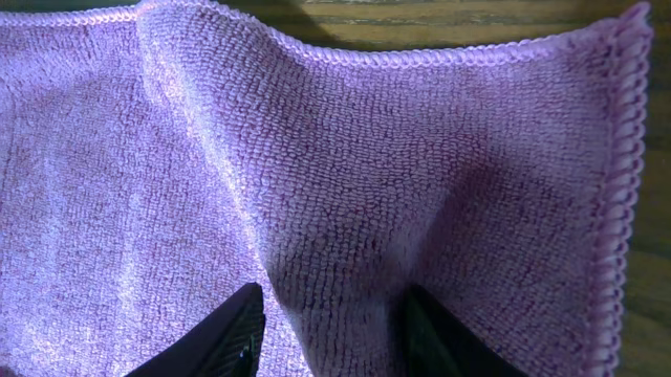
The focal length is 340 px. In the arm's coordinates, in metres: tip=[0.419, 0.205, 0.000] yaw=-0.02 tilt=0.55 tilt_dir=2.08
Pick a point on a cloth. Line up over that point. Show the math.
Cloth: pixel (232, 156)
Going straight down, the gripper lands at: (331, 311)
Error right in the picture ≈ -0.028 m
Error up in the picture ≈ 0.043 m
Picture right, in the arm's axes = (cos(yaw), sin(yaw)) = (cos(-0.02), sin(-0.02)) = (1.000, -0.020)
Picture up, in the arm's axes = (-sin(yaw), cos(yaw)) = (0.020, 1.000)
Move = error right × picture right + error up × picture up = -0.028 × (1.000, -0.020) + 0.043 × (0.020, 1.000) = (-0.027, 0.044) m
Target = tip + move = (0.419, 0.205) + (-0.027, 0.044) = (0.392, 0.249) m
Distance to move = √((-0.027)² + 0.044²) = 0.052 m
Already lined up (within 0.02 m)? 0.052 ≥ 0.02, so no
